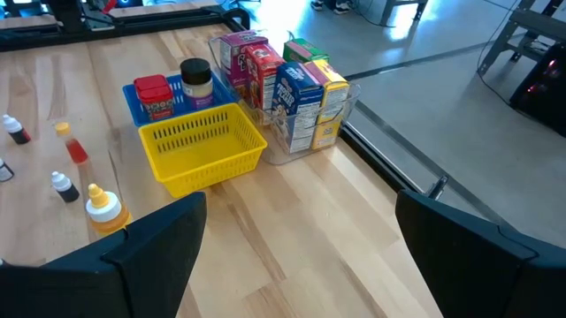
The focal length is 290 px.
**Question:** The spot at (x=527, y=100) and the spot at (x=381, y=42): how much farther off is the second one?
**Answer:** 0.74 metres

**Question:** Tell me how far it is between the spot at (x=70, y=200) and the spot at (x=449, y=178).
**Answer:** 1.82 metres

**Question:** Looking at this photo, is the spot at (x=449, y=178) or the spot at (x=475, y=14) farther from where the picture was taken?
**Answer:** the spot at (x=475, y=14)

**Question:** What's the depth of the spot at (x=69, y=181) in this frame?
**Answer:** 0.37 metres

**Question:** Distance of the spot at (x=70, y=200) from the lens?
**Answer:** 0.38 metres

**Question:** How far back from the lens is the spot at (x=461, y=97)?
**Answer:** 2.32 metres

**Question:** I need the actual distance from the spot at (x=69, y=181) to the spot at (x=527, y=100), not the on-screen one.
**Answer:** 2.84 metres

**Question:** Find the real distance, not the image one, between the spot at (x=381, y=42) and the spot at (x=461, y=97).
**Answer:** 1.00 metres

